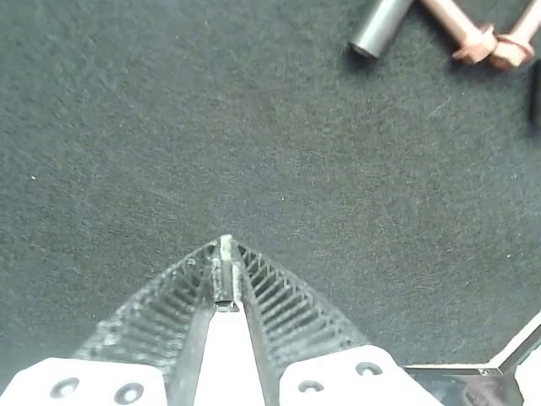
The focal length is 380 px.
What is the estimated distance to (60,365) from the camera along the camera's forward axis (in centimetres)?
7.6

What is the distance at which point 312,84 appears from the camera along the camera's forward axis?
19.4 cm

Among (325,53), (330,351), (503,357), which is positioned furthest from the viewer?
(503,357)

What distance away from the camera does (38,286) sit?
231 millimetres

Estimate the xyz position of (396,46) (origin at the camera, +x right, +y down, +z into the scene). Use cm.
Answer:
(6.5, -7.4, 18.8)

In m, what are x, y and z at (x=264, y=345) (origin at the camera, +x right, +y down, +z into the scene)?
(0.000, 0.034, 0.088)

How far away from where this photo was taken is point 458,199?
0.21 m

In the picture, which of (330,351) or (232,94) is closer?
(330,351)

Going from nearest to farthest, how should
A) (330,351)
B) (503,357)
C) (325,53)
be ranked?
(330,351)
(325,53)
(503,357)

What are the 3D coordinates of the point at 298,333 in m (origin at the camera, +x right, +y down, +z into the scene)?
(0.008, 0.032, 0.091)

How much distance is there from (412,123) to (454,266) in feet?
0.29

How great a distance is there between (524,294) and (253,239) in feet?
0.54

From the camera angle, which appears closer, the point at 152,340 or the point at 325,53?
the point at 152,340

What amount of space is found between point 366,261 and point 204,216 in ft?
0.32

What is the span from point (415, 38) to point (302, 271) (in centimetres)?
13.5

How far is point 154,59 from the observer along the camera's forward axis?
19.0cm

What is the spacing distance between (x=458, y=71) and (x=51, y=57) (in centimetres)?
20.2

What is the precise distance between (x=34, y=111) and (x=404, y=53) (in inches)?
7.44

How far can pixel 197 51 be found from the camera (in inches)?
7.44

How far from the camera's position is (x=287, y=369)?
7.9 centimetres

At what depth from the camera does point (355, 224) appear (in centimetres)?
21.4

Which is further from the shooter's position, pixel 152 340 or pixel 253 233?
pixel 253 233

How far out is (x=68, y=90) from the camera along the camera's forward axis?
195mm
